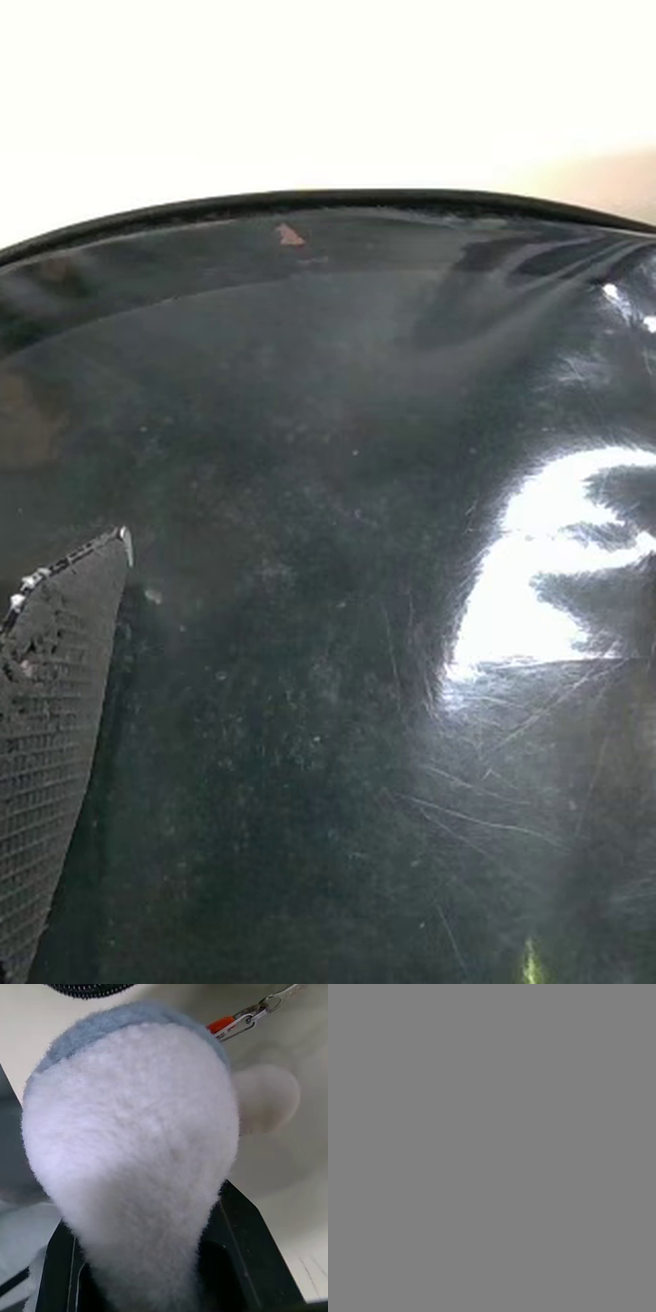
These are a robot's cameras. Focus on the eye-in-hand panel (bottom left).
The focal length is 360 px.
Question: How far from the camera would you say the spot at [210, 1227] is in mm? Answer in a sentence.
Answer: The distance between the lens and the spot at [210, 1227] is 68 mm.

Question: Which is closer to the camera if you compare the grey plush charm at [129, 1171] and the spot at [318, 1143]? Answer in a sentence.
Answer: Comparing the grey plush charm at [129, 1171] with the spot at [318, 1143], the nearer to the camera is the grey plush charm at [129, 1171].

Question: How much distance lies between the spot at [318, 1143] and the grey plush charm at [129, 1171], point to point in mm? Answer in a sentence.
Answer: The straight-line distance between the spot at [318, 1143] and the grey plush charm at [129, 1171] is 108 mm.

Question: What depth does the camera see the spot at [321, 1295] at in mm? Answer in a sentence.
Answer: The range from the camera to the spot at [321, 1295] is 149 mm.

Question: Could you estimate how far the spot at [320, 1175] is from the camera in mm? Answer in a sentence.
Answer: The image puts the spot at [320, 1175] at a depth of 144 mm.

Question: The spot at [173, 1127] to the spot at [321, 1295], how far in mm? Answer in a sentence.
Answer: The 3D distance between the spot at [173, 1127] and the spot at [321, 1295] comes to 126 mm.

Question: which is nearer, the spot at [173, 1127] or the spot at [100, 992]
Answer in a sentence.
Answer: Comparing the spot at [173, 1127] with the spot at [100, 992], the nearer to the camera is the spot at [173, 1127].

